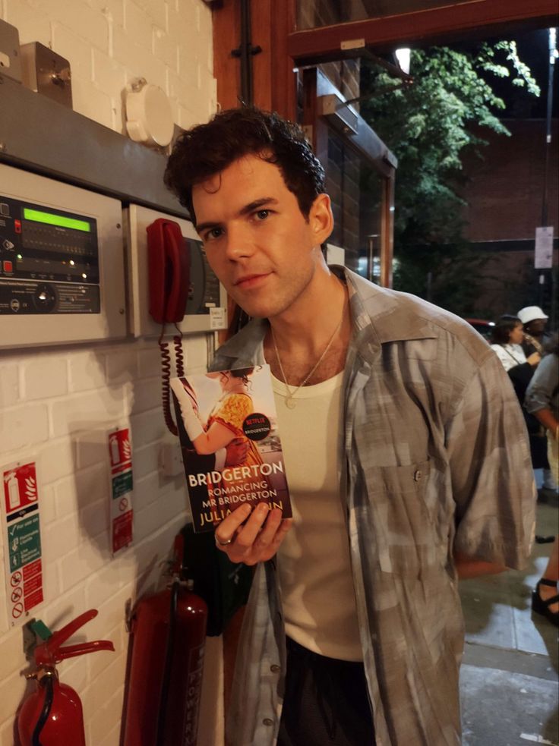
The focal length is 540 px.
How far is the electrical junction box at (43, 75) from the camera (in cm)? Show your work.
Endpoints: (21, 45), (72, 108)
True size ≈ 16.0 cm
Apparent size = √((72 - 21)² + (108 - 45)²) = 81 px
Distance from the camera = focal length · true size / apparent size = 540 · 16.0 / 81 = 106.7 cm
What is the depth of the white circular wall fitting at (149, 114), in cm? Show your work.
Endpoints: (149, 83), (149, 146)
True size ≈ 16.2 cm
Apparent size = 146 - 83 = 63 px
Distance from the camera = focal length · true size / apparent size = 540 · 16.2 / 63 = 138.9 cm
